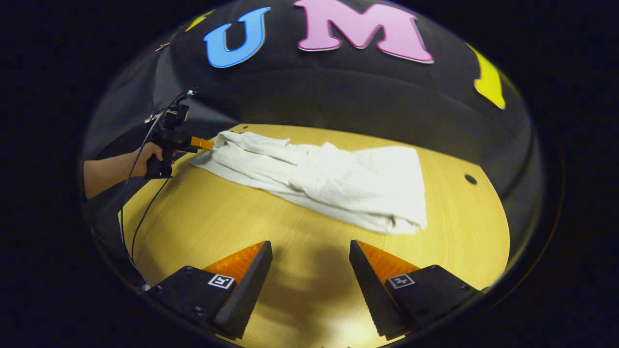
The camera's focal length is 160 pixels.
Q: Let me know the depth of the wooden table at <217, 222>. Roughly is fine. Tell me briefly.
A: The wooden table at <217, 222> sits 10 inches from the camera.
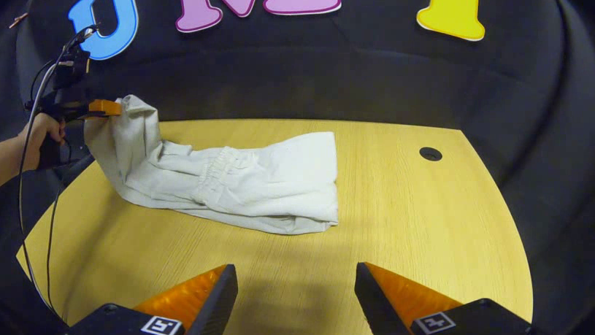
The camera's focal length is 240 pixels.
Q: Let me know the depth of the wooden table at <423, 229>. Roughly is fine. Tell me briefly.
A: The wooden table at <423, 229> sits 14 inches from the camera.
